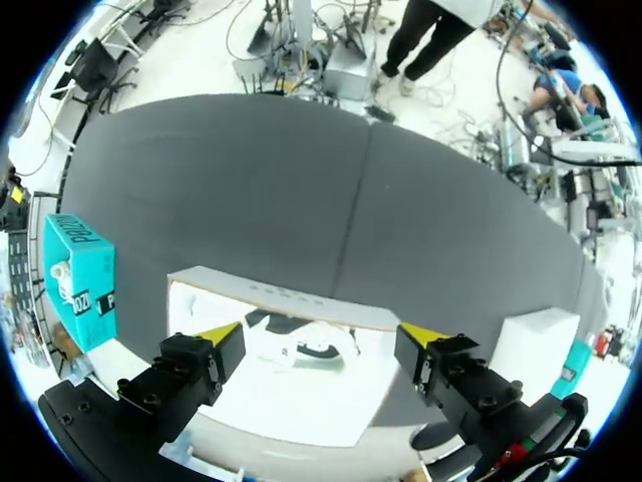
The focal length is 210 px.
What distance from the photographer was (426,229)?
36.4cm

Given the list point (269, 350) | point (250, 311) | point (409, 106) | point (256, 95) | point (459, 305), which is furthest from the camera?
point (409, 106)

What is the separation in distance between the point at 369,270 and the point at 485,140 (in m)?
1.570

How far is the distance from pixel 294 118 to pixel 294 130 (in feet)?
0.086

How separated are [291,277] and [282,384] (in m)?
0.182

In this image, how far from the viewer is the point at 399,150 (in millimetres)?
357

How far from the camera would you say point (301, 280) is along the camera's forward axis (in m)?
0.363

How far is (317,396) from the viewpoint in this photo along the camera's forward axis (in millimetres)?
276

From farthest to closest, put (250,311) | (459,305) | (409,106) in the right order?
1. (409,106)
2. (459,305)
3. (250,311)

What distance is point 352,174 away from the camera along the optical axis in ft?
1.172

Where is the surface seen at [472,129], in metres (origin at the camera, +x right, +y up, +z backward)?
(1.106, 0.871, -1.088)

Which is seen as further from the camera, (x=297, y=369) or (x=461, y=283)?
(x=461, y=283)

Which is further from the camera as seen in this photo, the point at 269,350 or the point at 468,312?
the point at 468,312

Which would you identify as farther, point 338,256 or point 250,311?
point 338,256

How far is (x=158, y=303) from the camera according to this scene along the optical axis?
360mm

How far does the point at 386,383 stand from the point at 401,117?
54.27 inches

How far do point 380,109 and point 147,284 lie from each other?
1.376 metres

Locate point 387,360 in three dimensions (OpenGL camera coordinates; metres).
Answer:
(0.098, -0.172, -0.277)

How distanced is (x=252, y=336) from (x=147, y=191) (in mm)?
398

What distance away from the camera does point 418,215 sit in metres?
0.363

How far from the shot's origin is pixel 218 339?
0.281ft

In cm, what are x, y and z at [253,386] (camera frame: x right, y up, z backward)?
(-11.1, -22.2, -27.3)

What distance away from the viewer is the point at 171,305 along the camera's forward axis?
10.59 inches
